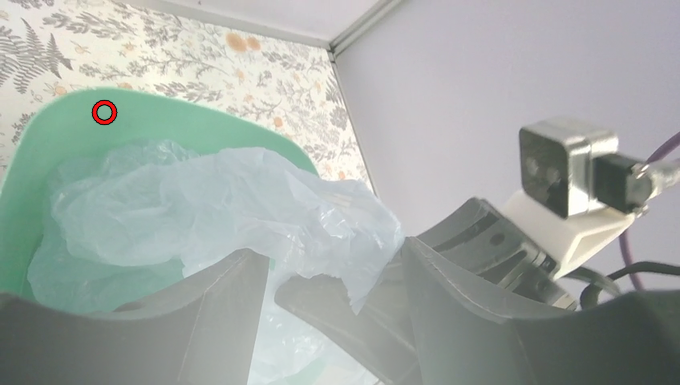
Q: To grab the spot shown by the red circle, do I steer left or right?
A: left
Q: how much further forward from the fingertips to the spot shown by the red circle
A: 3.8 in
